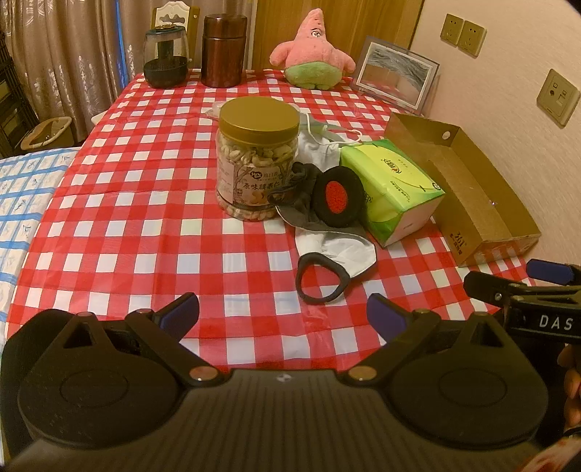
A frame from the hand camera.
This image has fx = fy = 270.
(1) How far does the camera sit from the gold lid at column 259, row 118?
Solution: ~276 mm
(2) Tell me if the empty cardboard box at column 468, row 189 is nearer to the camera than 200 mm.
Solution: No
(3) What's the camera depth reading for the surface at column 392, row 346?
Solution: ~71 mm
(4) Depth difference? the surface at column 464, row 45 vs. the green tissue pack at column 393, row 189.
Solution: ~145 mm
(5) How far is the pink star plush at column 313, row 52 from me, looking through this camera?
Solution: ~564 mm
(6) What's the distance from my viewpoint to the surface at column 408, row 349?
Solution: ~68 mm
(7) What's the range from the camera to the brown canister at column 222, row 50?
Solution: ~536 mm
